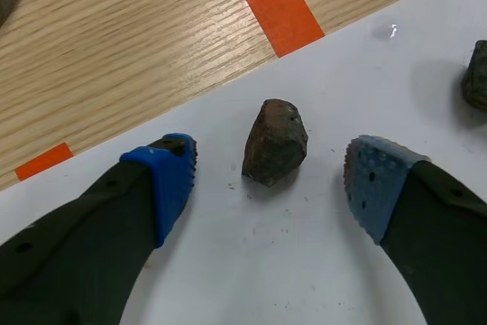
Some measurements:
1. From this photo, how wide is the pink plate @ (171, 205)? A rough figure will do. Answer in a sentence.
I can't tell, because I don't see any pink plate.
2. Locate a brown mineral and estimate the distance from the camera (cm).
(273, 143), 11 cm
